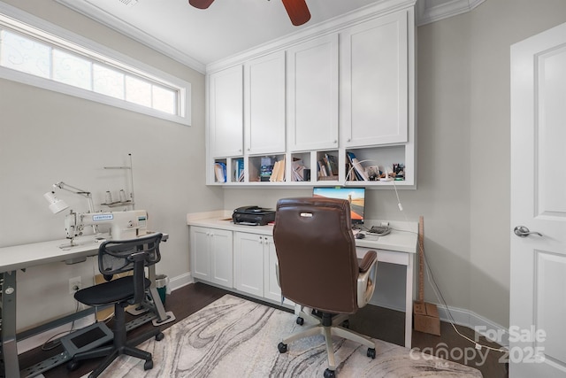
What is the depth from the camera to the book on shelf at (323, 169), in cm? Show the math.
Opposite edges: (320, 160), (324, 176)
Actual span across the line of sight ≈ 17.5 cm
Span in pixels = √((324 - 320)² + (176 - 160)²) = 16 px
Focal length ≈ 230 px
Distance from the camera = focal length · actual span / span in pixels = 230 · 17.5 / 16 = 251.6 cm
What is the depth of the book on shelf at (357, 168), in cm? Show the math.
Opposite edges: (347, 152), (366, 181)
Actual span across the line of sight ≈ 33.5 cm
Span in pixels = √((366 - 347)² + (181 - 152)²) = 35 px
Distance from the camera = focal length · actual span / span in pixels = 230 · 33.5 / 35 = 220.1 cm
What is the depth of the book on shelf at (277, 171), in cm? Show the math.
Opposite edges: (278, 160), (276, 181)
Actual span across the line of sight ≈ 23.9 cm
Span in pixels = √((278 - 276)² + (181 - 160)²) = 21 px
Distance from the camera = focal length · actual span / span in pixels = 230 · 23.9 / 21 = 261.8 cm
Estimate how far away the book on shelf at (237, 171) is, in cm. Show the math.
Opposite edges: (237, 158), (238, 182)
Actual span across the line of sight ≈ 31.7 cm
Span in pixels = √((238 - 237)² + (182 - 158)²) = 24 px
Distance from the camera = focal length · actual span / span in pixels = 230 · 31.7 / 24 = 303.8 cm
